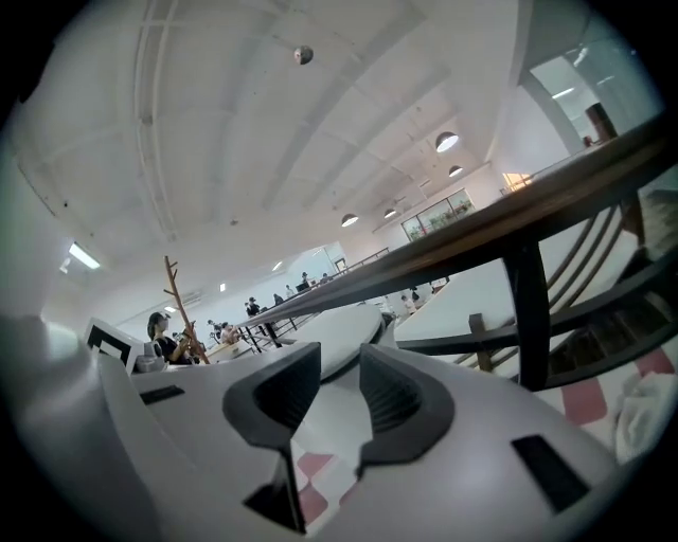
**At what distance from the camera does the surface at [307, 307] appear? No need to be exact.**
0.6 metres

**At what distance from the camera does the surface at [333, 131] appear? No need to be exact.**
2.7 metres

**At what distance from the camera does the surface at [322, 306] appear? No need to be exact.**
0.5 metres

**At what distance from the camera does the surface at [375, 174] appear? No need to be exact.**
4.8 metres

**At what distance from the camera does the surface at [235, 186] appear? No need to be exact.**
2.9 metres

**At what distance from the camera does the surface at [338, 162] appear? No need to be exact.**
3.7 metres

